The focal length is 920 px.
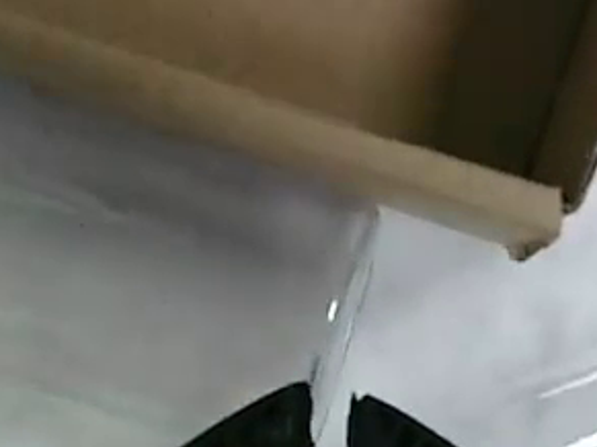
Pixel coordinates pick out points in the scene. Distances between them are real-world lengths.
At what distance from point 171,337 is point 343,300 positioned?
0.105 feet

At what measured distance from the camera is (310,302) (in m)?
0.167

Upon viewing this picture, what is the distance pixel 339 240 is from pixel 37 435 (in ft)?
0.215

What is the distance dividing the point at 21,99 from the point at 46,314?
0.039 meters

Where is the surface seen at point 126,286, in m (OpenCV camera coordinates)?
(-0.031, 0.011, 0.171)

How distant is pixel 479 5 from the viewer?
6.71 inches

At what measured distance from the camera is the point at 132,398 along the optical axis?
0.554 feet

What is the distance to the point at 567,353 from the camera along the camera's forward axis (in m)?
0.161

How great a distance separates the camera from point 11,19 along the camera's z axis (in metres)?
0.115

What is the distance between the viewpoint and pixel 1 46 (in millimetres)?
117

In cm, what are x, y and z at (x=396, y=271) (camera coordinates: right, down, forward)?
(1.8, 0.9, 16.6)

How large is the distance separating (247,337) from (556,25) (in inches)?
3.12

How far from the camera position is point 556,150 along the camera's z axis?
0.494 ft

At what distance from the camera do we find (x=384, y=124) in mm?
170

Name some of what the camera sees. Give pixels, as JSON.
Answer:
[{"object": "clear bottle", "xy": [13, 261]}]
